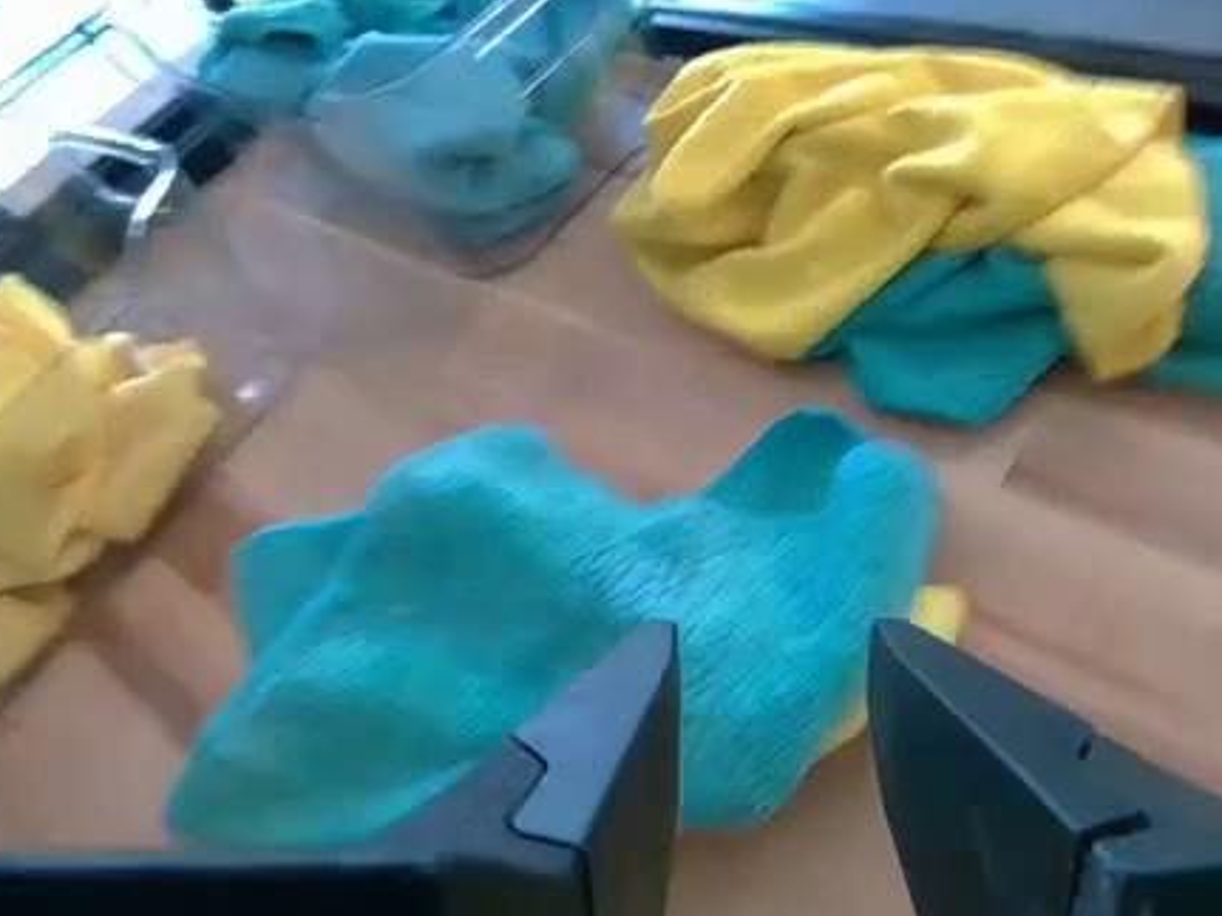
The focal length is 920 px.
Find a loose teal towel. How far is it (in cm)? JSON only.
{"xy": [542, 602], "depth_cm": 26.1}
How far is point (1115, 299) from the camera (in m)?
0.292
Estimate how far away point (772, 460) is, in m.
0.324
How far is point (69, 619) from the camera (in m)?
0.379
